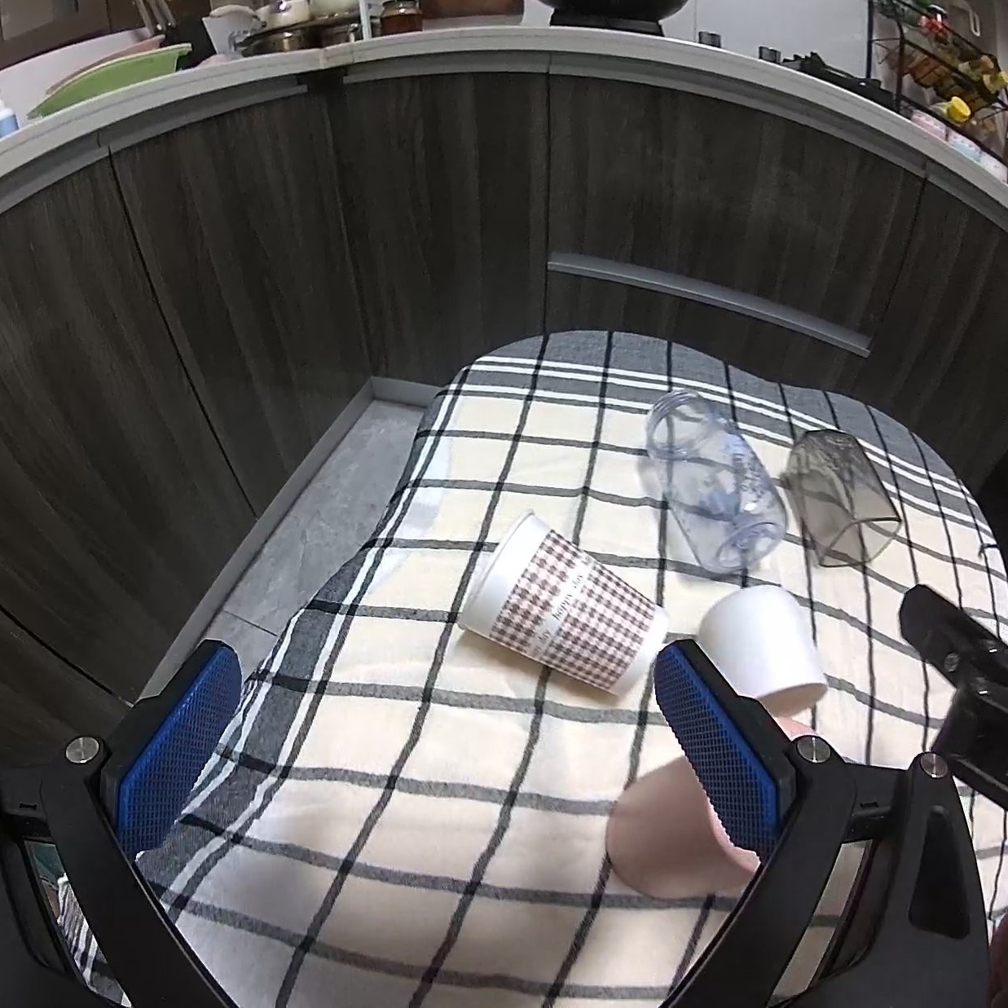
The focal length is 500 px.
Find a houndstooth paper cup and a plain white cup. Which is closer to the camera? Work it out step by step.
Houndstooth paper cup: at (564, 605), depth ≈ 22.5 cm
Plain white cup: at (763, 642), depth ≈ 19.8 cm
Comparison: 19.8 < 22.5
Closer to the camera: plain white cup
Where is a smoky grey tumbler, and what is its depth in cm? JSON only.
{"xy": [841, 495], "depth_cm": 26.4}
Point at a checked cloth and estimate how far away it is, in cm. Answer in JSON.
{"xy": [421, 764], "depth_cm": 23.1}
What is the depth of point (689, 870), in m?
0.127
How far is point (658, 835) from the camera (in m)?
0.146
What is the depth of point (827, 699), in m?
0.226
